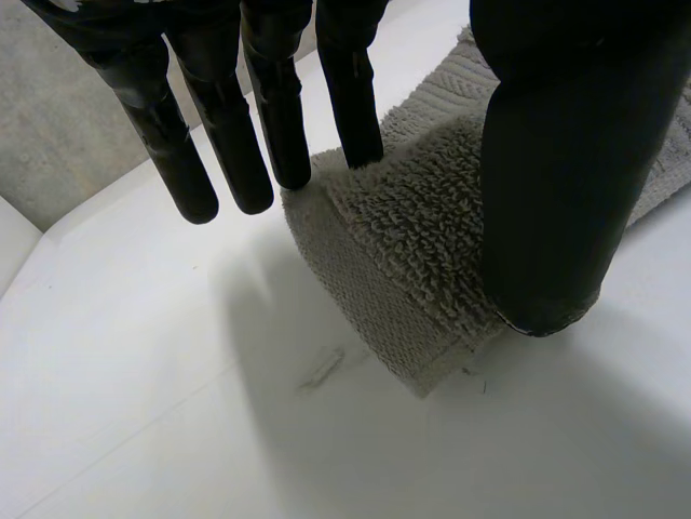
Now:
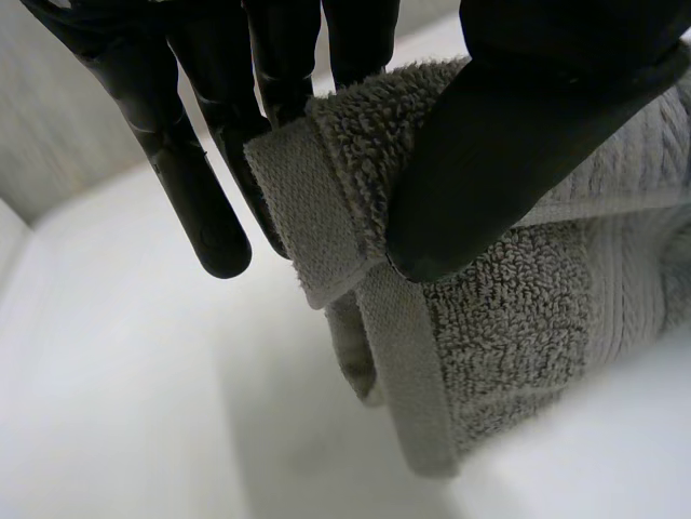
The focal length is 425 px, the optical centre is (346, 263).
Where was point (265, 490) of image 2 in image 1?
[267, 427]
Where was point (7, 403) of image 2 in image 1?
out of view
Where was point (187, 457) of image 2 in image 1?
[167, 405]
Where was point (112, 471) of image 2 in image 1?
[79, 437]
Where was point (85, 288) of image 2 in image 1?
[81, 263]
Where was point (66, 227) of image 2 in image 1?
[73, 221]
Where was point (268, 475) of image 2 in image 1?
[272, 407]
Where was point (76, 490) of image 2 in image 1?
[35, 466]
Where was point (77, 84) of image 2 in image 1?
[72, 73]
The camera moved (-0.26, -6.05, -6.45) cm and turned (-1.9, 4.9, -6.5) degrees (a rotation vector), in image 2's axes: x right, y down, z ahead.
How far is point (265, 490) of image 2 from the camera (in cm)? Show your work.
In image 1: (267, 427)
Lens distortion: small
Corrected for the turn = (267, 427) rotated by (1.9, -4.9, 6.5) degrees = (212, 402)
Parallax in y = 402 − 490 = -88 px
Pixels from centre = 402 − 263 = 139 px
Depth = (focal length × move down − pixels from centre × move ahead) / parallax = (425 × (-6.05) − 139 × (-6.45)) / (-88) = (-2571.25 − (-896.55)) / (-88) = -1674.7 / (-88) = 19.0 cm
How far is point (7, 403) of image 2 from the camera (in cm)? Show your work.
In image 1: out of view, so can't triangulate
Depth by eye ≈ 30.3 cm
